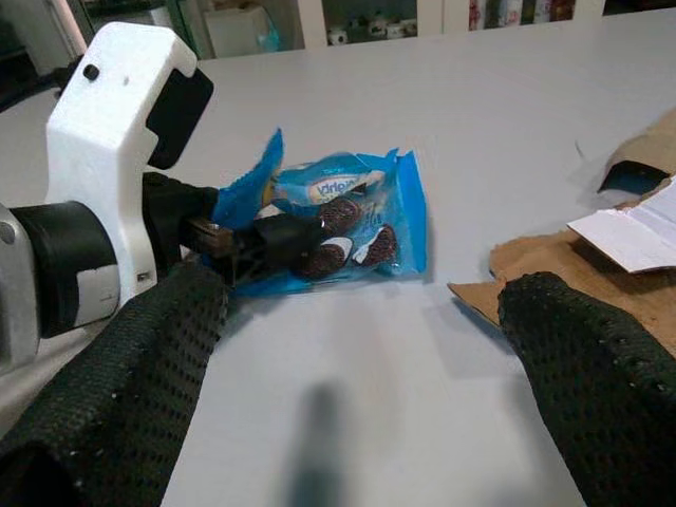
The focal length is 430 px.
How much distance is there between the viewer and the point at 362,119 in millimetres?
387

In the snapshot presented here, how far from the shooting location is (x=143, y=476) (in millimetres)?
64

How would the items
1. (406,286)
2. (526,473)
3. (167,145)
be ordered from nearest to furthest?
(526,473), (167,145), (406,286)

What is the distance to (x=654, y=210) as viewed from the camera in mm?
189

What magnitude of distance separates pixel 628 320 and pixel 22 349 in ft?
0.529

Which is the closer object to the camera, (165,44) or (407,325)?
(165,44)

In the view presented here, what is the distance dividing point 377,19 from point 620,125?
909mm

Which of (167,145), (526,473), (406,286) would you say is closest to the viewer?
(526,473)

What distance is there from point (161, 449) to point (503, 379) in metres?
0.121

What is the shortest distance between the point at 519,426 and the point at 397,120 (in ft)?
0.953

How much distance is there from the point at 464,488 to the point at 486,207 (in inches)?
6.31

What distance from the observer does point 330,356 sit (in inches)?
6.75

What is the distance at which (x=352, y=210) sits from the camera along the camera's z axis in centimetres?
22.9

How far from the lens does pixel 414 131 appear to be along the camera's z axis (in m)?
0.349

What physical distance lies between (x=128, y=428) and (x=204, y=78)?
5.41 inches

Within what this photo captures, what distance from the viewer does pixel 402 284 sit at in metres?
0.201

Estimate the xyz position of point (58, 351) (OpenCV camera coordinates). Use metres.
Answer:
(-0.123, 0.044, 0.188)

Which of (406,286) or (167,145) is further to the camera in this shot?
(406,286)

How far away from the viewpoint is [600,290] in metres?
0.169

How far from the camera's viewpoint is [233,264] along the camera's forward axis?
186mm

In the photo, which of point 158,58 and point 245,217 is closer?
point 158,58

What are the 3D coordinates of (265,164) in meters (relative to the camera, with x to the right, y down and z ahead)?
(-0.034, -0.041, 0.202)

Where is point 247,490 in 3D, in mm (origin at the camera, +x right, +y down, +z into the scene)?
(-28, 74, 132)
